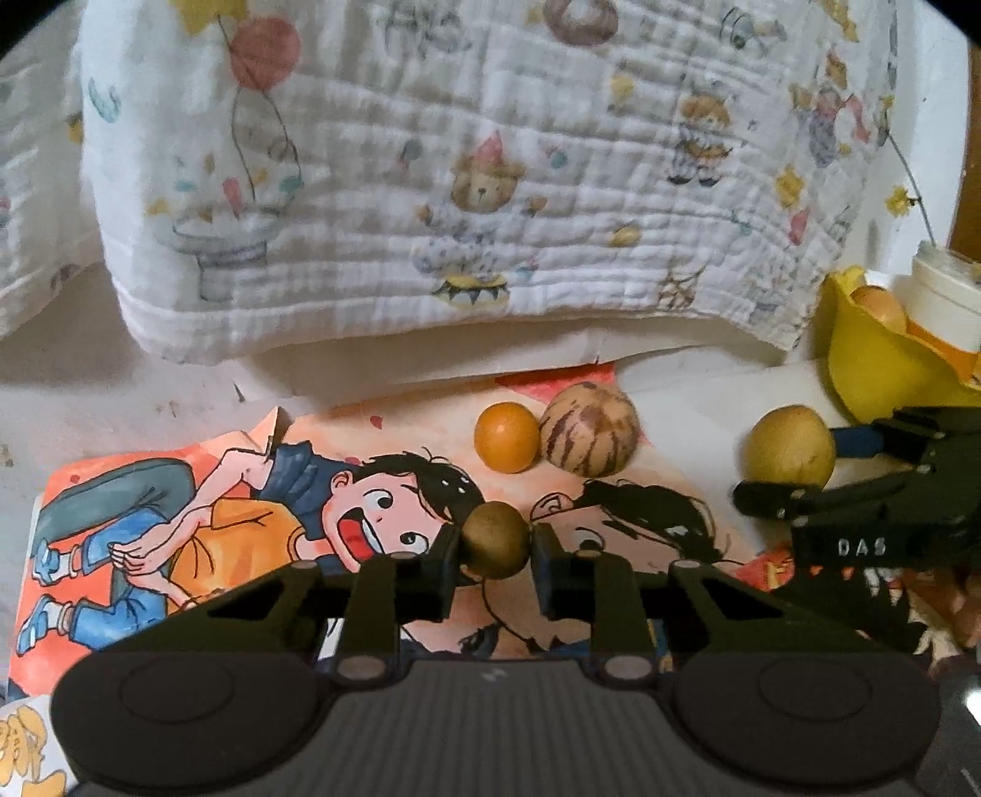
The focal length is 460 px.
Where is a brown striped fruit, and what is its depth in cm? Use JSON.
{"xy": [590, 437], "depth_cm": 21.4}
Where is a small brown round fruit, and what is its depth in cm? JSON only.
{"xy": [495, 534], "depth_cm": 15.5}
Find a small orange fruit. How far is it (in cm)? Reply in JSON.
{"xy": [506, 437], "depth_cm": 22.1}
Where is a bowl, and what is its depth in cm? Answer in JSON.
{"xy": [871, 362], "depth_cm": 24.4}
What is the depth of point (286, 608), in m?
0.07
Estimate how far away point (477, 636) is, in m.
0.16
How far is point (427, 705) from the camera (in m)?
0.05
